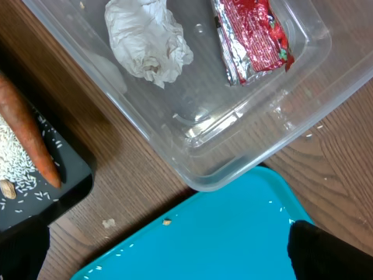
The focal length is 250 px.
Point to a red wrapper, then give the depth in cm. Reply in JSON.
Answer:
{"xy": [254, 35], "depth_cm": 22.3}

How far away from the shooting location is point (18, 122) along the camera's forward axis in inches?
9.09

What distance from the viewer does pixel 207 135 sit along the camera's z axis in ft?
0.91

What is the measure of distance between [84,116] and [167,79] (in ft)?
0.34

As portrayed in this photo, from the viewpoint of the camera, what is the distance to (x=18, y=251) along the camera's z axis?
0.07 m

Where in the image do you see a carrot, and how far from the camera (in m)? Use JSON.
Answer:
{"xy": [25, 128], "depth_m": 0.235}

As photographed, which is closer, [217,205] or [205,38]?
[205,38]

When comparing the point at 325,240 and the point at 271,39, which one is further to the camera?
the point at 271,39

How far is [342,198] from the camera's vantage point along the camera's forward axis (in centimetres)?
31.6

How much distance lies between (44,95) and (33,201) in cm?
12.3

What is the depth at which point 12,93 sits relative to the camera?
22.3 cm

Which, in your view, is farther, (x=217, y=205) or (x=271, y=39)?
(x=217, y=205)

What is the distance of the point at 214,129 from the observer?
0.903 feet

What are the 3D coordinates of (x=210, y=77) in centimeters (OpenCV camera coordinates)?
(2.4, -6.4, 26.0)

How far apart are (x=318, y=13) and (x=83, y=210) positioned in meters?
0.33

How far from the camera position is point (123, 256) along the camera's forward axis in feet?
1.00

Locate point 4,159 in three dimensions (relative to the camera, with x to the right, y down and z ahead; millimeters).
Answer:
(-198, 21, 259)

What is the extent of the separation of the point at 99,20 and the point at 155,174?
170mm

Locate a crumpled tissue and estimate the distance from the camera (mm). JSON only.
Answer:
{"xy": [146, 39], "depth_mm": 210}

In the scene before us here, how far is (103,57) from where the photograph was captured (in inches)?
9.52
